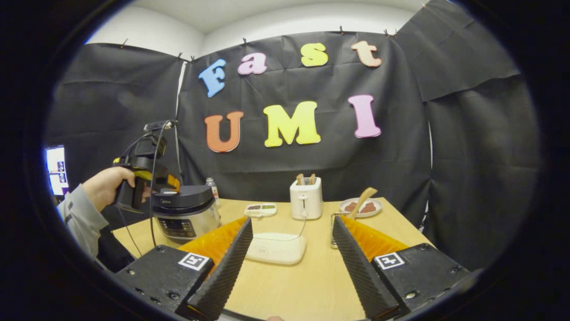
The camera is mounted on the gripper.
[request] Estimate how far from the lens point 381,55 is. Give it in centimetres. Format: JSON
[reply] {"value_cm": 84.6}
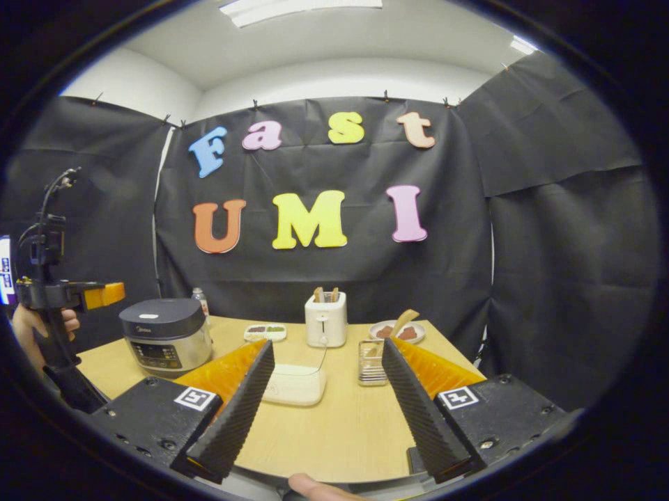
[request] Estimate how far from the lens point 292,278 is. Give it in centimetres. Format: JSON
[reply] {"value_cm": 101.3}
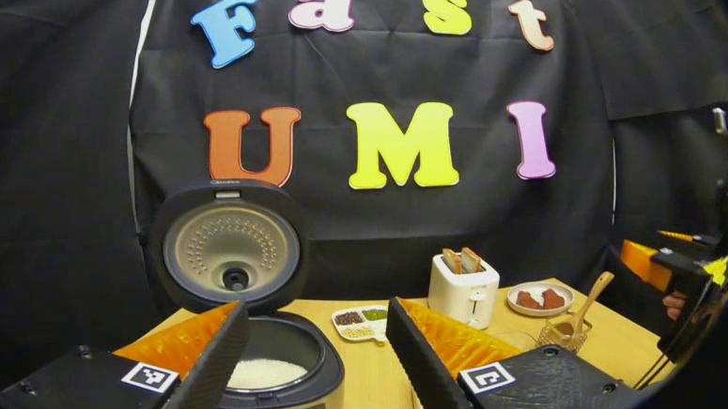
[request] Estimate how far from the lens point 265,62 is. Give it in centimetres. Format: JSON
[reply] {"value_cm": 80.8}
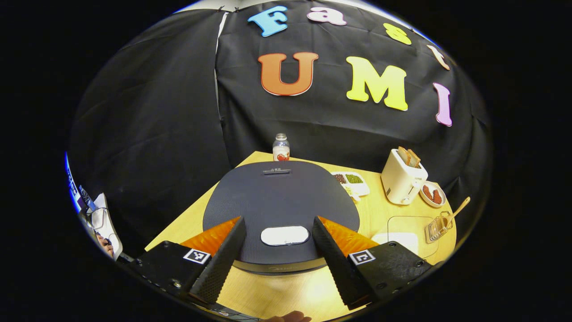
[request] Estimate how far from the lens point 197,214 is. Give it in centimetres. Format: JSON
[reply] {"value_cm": 34.3}
